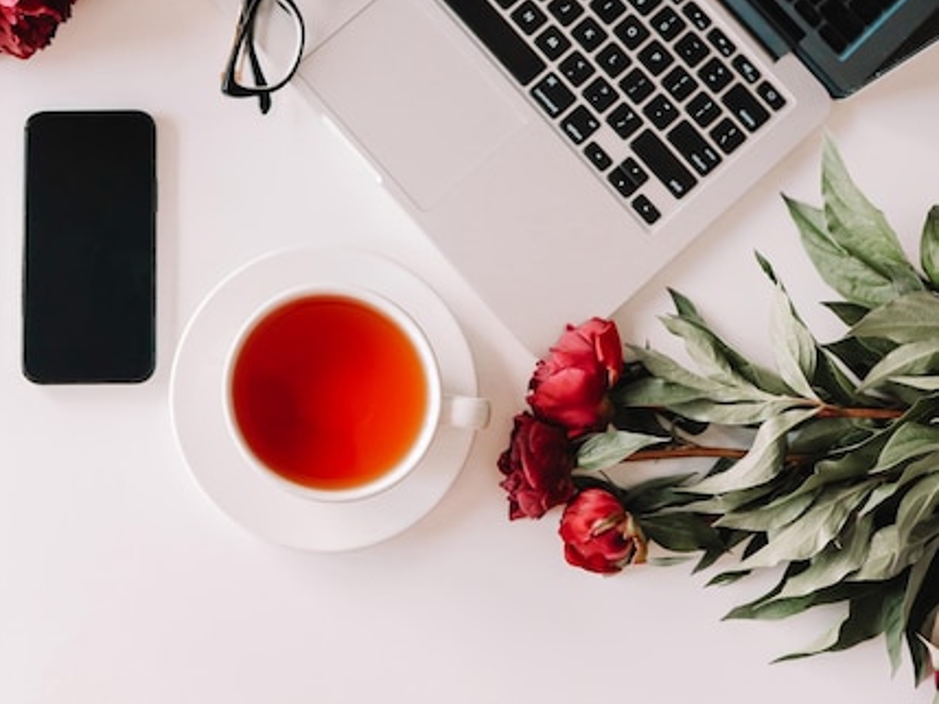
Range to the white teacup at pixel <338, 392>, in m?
Around 1.026m.

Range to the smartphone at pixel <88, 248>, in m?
Around 1.032m.

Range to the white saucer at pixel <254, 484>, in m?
Around 1.022m.

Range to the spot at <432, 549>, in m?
Around 1.032m.

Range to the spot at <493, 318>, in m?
Around 1.037m.

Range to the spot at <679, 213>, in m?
Around 1.023m.

